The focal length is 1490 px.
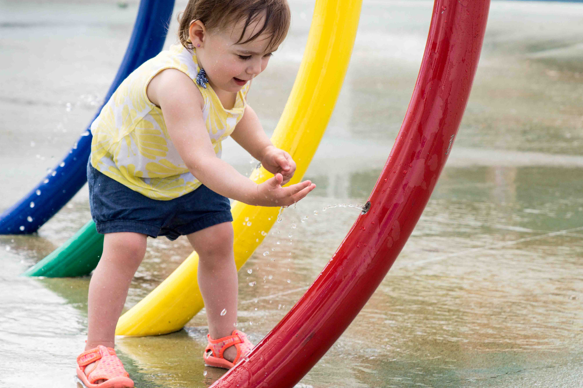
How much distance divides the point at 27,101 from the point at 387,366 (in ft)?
30.4

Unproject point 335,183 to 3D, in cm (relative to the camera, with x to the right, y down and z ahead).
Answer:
(24, -6, 814)

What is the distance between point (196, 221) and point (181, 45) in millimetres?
467

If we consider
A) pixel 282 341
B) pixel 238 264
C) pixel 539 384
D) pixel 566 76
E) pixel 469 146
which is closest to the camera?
pixel 282 341

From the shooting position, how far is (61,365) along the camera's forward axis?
3.77 m

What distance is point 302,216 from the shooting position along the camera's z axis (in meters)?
6.86

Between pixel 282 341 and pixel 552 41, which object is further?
pixel 552 41

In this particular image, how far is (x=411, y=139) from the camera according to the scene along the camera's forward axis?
3.05 meters

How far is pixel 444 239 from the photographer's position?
20.7 feet

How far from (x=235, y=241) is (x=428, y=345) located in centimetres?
62

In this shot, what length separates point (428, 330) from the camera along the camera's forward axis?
4375mm

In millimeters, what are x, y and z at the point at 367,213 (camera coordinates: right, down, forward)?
(159, 42, 3099)

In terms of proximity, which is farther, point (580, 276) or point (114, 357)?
point (580, 276)

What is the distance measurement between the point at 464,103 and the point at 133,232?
0.94m

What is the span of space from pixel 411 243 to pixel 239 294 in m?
1.42

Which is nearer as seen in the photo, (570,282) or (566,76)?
(570,282)

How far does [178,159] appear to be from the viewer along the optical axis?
3.59 meters

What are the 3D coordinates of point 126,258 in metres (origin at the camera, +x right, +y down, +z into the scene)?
(-0.40, 0.16, 3.59)

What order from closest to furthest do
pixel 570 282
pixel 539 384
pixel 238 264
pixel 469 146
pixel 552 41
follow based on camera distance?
pixel 539 384, pixel 238 264, pixel 570 282, pixel 469 146, pixel 552 41

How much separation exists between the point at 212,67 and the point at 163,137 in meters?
0.27

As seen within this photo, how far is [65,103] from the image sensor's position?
12754mm

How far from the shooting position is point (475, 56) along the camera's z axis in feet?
9.88

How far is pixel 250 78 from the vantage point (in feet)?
11.1
